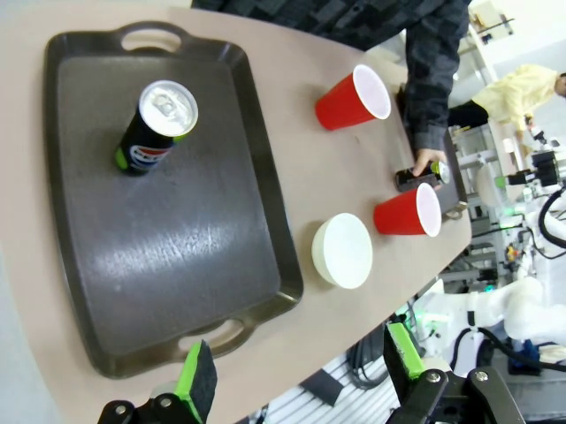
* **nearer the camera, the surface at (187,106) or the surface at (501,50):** the surface at (187,106)
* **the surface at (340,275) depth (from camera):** 44.5 centimeters
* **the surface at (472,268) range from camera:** 228.7 centimeters
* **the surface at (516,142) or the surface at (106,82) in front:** the surface at (106,82)
